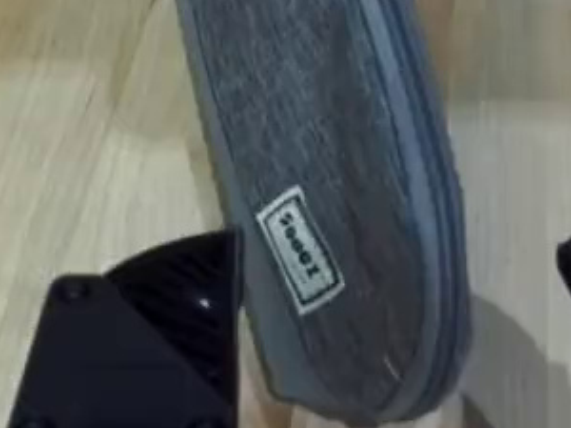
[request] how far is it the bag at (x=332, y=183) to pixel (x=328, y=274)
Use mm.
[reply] Roughly 28 millimeters in a straight line.
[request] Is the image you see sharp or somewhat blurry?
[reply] The image is somewhat blurry and low in detail.
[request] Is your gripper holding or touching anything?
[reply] The black finger on the left appears to be against the edge of the grey fabric case, but the case doesn't look gripped.
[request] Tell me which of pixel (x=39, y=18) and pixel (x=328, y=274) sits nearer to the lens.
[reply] pixel (x=328, y=274)
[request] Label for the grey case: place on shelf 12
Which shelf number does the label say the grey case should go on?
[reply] The label says it should go on shelf 12.
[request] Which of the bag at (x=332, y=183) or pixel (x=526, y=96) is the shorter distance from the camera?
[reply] The bag at (x=332, y=183) is closer to the camera.
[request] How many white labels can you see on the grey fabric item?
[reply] One label
